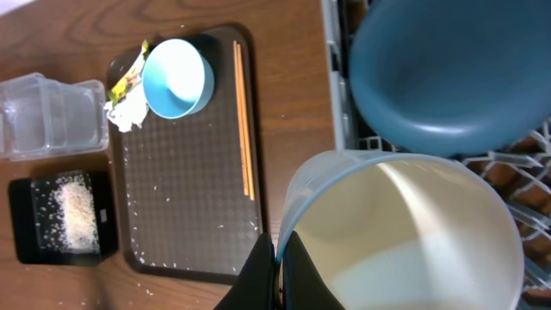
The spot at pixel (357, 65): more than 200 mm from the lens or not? Yes
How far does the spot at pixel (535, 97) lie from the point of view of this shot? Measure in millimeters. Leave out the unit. 221
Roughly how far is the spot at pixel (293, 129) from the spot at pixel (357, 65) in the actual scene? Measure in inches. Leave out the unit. 5.7
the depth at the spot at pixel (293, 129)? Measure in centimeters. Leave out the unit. 40.9
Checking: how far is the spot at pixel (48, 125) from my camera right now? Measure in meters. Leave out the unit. 0.462
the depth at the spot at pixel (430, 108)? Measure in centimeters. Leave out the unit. 25.4
